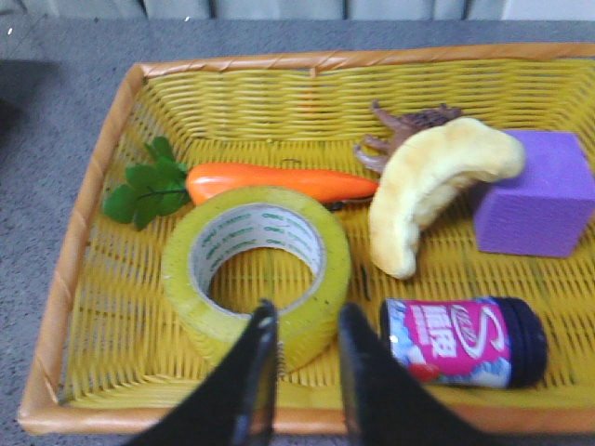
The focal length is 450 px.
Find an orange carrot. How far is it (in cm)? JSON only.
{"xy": [209, 178], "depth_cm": 33.0}
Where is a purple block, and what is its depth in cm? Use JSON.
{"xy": [535, 213], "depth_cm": 28.8}
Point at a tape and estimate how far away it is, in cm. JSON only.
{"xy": [236, 222], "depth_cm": 30.3}
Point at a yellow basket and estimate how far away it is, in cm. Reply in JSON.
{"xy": [280, 109], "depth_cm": 39.2}
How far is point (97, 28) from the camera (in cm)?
55.2
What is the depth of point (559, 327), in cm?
28.7
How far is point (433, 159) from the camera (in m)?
0.297
